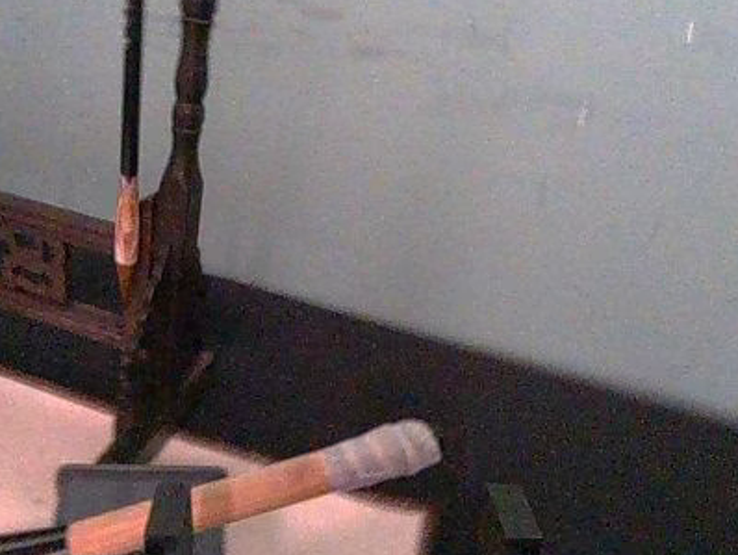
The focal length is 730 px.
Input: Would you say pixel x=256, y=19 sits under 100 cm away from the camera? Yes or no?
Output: yes
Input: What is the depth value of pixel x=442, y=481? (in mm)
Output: 362 mm
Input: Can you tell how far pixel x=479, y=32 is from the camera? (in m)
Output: 0.39 m
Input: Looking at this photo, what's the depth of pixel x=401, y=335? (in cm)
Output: 47 cm
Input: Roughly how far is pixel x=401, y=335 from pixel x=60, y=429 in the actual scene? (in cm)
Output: 22 cm
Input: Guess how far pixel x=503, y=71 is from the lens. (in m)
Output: 0.40 m
